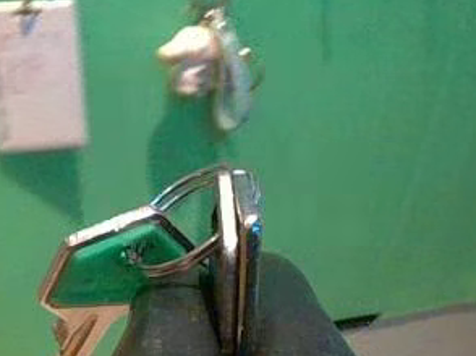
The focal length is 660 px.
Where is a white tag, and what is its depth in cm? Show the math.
Position in the image: (29, 50)
Edges: (26, 15), (39, 149)
Apparent size = sqrt((39 - 26)^2 + (149 - 15)^2) = 135 px
Physical size ≈ 6.4 cm
Depth = focal length * physical size / apparent size = 660 * 6.4 / 135 = 31.3 cm
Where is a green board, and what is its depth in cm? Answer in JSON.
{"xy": [423, 110], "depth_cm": 43.3}
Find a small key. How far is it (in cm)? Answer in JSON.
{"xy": [91, 283], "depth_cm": 9.5}
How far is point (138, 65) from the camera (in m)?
0.332
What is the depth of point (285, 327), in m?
0.075
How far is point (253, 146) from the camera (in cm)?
38.5
